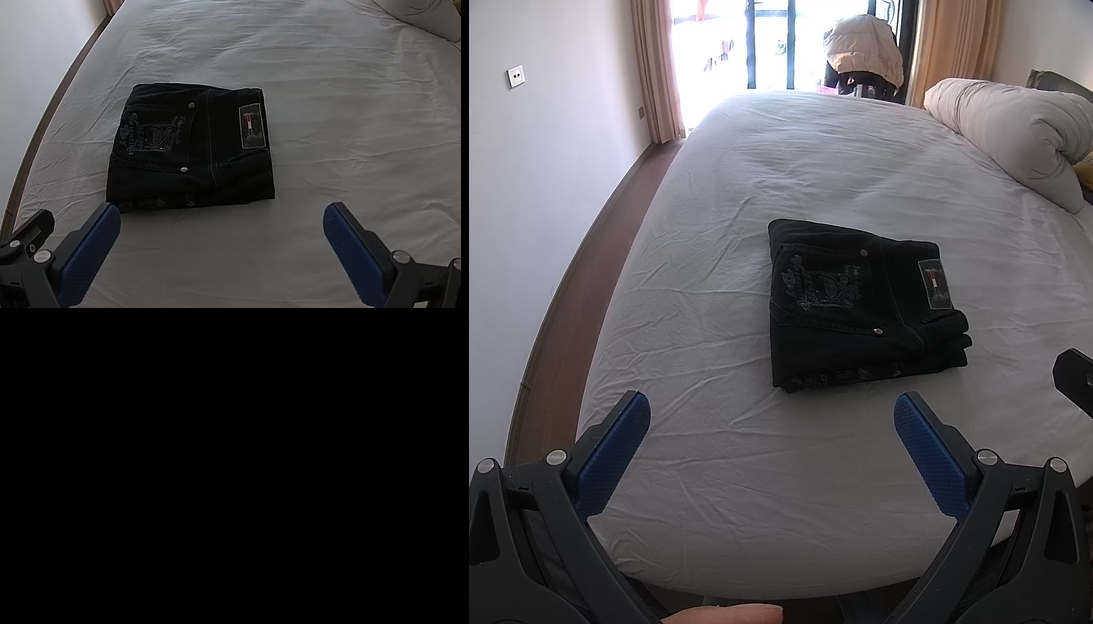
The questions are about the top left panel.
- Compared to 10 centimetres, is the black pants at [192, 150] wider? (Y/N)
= Y
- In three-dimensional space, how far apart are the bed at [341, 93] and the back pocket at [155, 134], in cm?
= 39.4
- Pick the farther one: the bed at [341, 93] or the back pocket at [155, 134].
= bed
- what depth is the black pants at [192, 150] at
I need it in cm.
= 39.2
